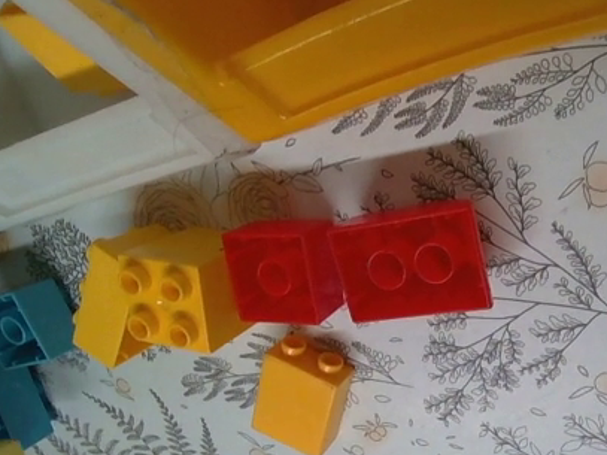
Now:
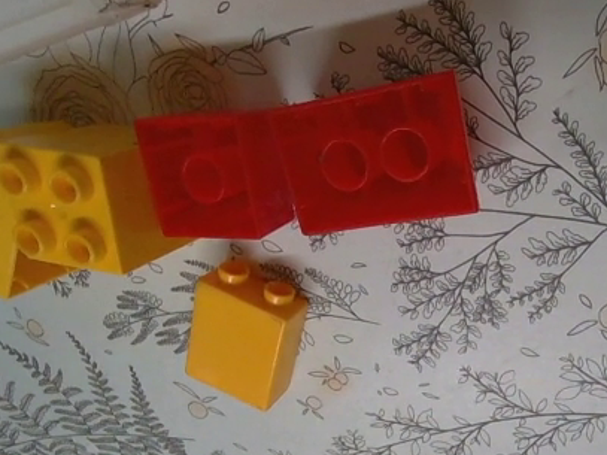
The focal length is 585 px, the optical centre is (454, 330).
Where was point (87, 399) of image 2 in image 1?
[163, 445]
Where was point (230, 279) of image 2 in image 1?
[290, 352]
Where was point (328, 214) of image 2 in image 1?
[373, 306]
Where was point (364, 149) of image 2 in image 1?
[402, 259]
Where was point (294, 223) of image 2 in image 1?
[344, 308]
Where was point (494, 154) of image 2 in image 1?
[505, 255]
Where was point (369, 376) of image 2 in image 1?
[404, 429]
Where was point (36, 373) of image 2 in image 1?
[121, 423]
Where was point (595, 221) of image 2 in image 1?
[588, 308]
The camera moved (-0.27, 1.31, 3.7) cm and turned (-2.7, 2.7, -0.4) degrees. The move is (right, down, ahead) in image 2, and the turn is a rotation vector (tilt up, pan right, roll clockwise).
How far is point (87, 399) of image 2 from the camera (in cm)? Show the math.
Match in image 1: (163, 445)
Lens distortion: small
Without the rotation = (163, 445) rotated by (2.7, -2.7, 0.4) degrees = (130, 417)
Parallax in x = 130 - 87 = 43 px
Pixels from centre = 130 - 454 = -324 px
Depth = (focal length * move right - pixels from centre * move ahead) / parallax = (585 * (-0.27) - (-324) * 3.7) / 43 = (-157.95 - (-1198.8)) / 43 = 1040.85 / 43 = 24.2 cm
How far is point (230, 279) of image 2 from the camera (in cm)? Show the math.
Match in image 1: (290, 352)
Lens distortion: small
Without the rotation = (290, 352) rotated by (2.7, -2.7, 0.4) degrees = (260, 323)
Parallax in y = 323 - 279 = 44 px
Pixels from centre = 323 - 330 = -7 px
Depth = (focal length * move down - pixels from centre * move ahead) / parallax = (585 * 1.31 - (-7) * 3.7) / 44 = (766.35 - (-25.9)) / 44 = 792.25 / 44 = 18.0 cm
